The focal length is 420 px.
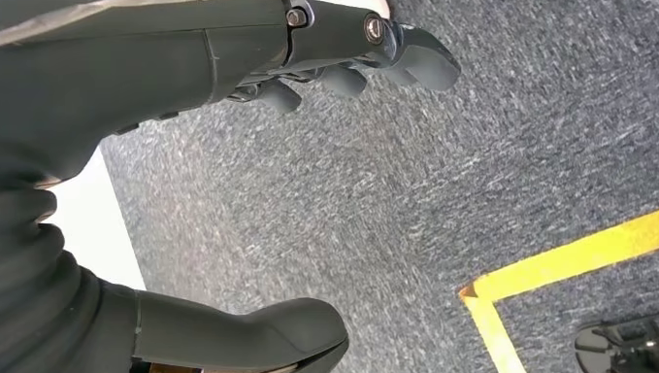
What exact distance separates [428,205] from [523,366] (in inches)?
11.30

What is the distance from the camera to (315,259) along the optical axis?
0.897 meters

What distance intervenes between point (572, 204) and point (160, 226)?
1.152 meters

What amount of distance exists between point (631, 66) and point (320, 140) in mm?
522

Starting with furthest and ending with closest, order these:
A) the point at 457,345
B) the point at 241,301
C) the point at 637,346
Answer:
the point at 241,301 > the point at 457,345 > the point at 637,346

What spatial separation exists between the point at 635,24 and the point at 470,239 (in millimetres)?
359

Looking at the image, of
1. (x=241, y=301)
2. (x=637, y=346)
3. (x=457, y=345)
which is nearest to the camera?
(x=637, y=346)

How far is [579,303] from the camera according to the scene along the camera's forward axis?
0.564 metres

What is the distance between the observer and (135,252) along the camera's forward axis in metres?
1.460

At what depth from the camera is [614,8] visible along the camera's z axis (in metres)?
0.502

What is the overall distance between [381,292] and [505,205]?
29.6 cm

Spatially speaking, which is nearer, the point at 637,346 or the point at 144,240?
the point at 637,346

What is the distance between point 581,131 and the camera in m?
0.541

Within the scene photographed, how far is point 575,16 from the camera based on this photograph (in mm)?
532

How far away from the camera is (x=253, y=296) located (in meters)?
1.049

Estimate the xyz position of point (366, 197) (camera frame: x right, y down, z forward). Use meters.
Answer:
(0.070, 0.021, 0.790)

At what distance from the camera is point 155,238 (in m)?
1.355

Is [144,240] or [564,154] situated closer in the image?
[564,154]

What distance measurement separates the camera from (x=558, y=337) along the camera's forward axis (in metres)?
0.589

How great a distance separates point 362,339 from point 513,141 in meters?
0.488

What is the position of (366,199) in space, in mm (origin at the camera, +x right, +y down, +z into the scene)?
(70, 25, 791)

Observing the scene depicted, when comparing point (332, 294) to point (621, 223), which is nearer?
point (621, 223)

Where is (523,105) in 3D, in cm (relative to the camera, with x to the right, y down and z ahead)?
(27.6, -11.5, 58.6)
